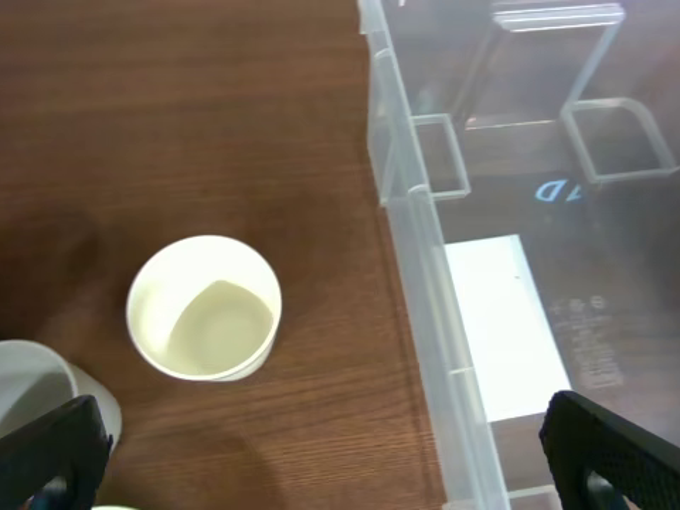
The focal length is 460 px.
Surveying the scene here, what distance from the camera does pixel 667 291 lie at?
339mm

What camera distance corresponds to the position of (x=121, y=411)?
29.3 centimetres

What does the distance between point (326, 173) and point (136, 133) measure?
0.532 feet

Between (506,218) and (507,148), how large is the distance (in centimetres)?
6.7

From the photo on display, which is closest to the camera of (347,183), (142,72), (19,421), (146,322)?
(146,322)

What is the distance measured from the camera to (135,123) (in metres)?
0.381

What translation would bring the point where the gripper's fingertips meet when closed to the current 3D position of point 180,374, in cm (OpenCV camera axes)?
(-7.5, 2.5, 12.9)

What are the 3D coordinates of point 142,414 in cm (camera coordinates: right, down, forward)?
(-12.8, 10.3, 29.3)

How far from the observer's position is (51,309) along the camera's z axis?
31.7 cm

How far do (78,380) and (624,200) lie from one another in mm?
398

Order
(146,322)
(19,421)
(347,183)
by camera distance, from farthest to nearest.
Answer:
(347,183), (19,421), (146,322)

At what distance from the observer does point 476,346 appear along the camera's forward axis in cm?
31.7

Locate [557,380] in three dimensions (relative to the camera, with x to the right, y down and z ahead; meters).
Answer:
(0.146, 0.084, 0.311)

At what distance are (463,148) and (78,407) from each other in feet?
1.154

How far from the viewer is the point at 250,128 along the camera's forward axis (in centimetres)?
38.4

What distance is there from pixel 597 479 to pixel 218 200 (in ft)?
1.045

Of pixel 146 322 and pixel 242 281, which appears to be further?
pixel 242 281

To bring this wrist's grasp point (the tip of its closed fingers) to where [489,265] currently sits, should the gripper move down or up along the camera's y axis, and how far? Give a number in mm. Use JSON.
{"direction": "up", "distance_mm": 26}

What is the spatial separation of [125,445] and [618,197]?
40.2 centimetres

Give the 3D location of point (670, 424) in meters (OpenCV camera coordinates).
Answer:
(0.217, 0.111, 0.303)

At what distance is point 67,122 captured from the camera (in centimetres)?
37.9

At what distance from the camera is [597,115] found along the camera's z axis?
15.57 inches

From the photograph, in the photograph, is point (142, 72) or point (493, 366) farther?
point (142, 72)

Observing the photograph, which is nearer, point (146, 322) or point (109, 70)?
point (146, 322)

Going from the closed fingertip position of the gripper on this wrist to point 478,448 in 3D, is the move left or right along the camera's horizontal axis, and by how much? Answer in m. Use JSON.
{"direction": "right", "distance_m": 0.053}

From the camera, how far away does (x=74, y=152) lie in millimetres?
368

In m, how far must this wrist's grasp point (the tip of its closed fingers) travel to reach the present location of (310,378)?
0.217
